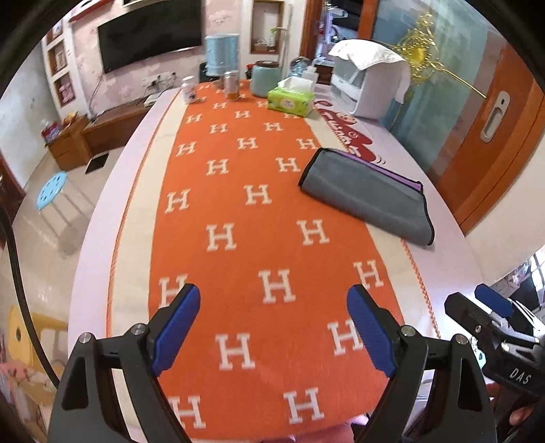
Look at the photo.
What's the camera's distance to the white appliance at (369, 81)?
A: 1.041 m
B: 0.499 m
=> B
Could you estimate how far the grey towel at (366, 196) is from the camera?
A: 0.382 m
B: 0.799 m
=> A
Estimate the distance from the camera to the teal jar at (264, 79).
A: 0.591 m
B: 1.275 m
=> A
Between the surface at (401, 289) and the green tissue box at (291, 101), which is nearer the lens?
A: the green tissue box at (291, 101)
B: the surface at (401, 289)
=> B
